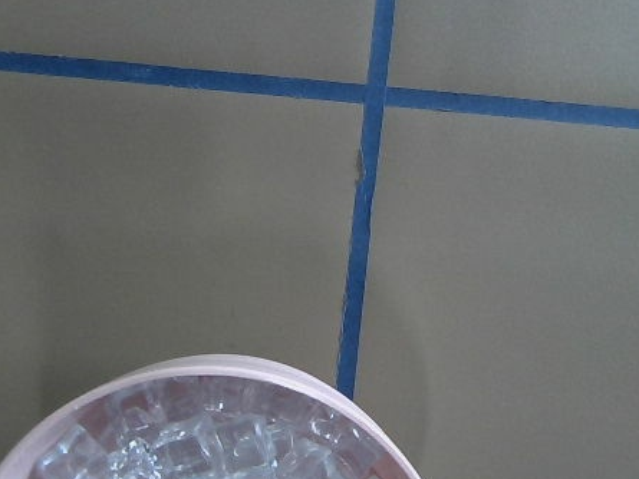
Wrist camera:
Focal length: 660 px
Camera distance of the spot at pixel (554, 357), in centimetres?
It's about 36.6 centimetres away.

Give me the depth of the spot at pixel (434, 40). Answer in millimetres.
About 339 millimetres.

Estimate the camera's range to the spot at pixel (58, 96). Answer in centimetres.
33.9 centimetres or so.

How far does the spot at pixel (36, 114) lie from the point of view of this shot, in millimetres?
I'd say 340 millimetres.

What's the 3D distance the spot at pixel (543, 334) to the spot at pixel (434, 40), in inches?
6.6 inches

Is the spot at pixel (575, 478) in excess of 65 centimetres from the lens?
nope

